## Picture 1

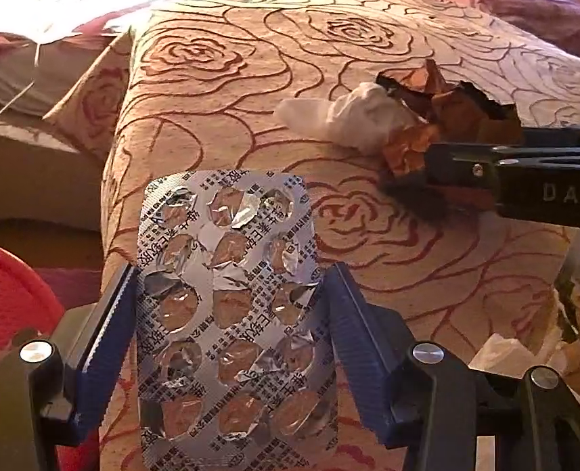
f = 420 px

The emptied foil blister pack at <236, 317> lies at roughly 115 millimetres from the camera.
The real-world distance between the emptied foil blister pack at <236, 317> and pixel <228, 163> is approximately 112 millimetres.
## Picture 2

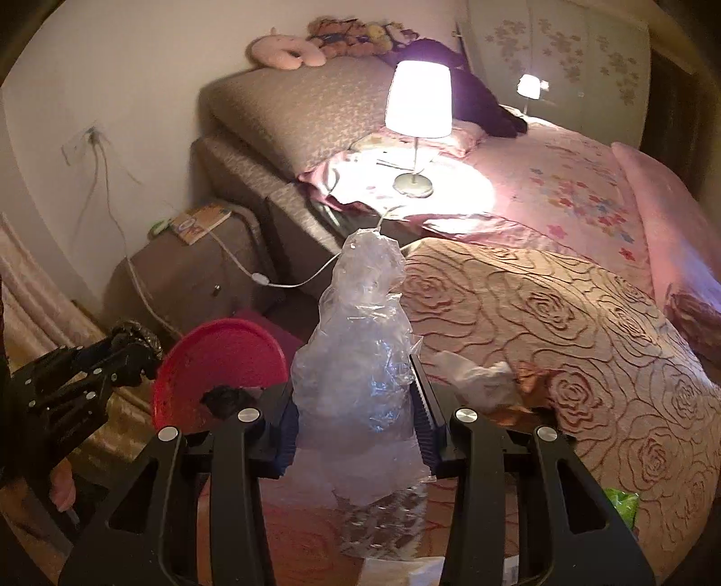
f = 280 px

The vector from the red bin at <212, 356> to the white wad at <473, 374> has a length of 351 millimetres.
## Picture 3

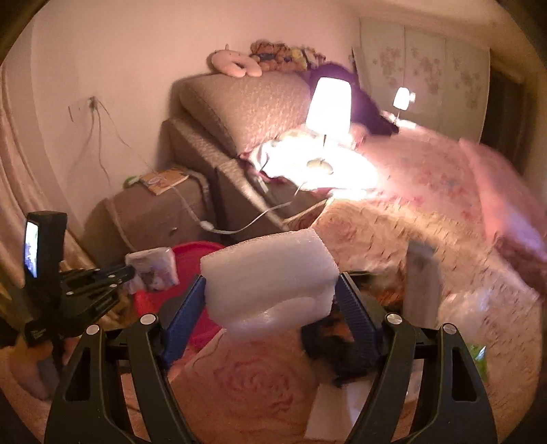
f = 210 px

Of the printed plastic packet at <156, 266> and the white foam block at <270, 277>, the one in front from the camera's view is the white foam block.
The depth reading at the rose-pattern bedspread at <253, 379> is 168 millimetres.
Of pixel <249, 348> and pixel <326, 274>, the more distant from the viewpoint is pixel <249, 348>.
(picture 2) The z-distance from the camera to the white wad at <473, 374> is 188 millimetres.
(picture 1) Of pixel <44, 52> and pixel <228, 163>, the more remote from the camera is pixel <44, 52>.
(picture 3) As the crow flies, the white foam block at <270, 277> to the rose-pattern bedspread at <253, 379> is 137 millimetres.
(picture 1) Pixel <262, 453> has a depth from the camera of 104 millimetres.
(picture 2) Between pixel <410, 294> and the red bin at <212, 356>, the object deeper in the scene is the red bin at <212, 356>.
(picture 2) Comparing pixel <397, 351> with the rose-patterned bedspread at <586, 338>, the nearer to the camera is pixel <397, 351>.
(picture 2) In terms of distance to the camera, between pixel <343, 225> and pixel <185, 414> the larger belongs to pixel <343, 225>.
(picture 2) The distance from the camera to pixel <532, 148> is 958 millimetres.
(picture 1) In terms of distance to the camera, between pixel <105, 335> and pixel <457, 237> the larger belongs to pixel <457, 237>.
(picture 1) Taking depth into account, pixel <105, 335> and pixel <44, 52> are 630 millimetres apart.
